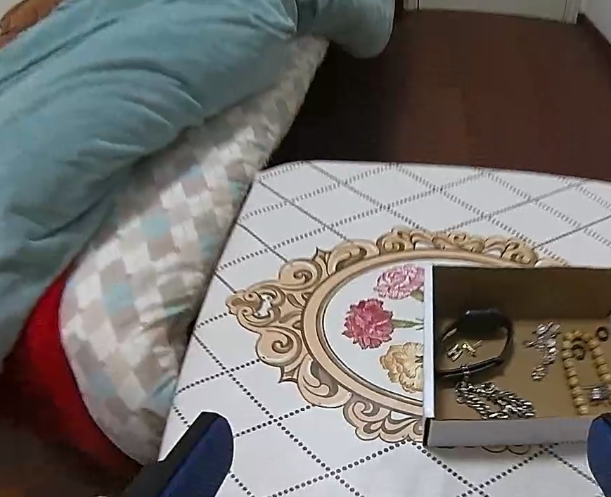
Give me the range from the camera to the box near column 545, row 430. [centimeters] Roughly 23.3 centimeters.
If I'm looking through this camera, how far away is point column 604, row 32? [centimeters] Roughly 147.6 centimeters.
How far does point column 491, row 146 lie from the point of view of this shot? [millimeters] Roughly 1167 millimeters.
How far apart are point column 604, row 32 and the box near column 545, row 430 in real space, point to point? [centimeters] Roughly 207.5 centimeters.
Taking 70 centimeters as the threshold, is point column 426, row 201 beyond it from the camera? No.
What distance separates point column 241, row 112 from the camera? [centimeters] Roughly 60.3 centimeters.
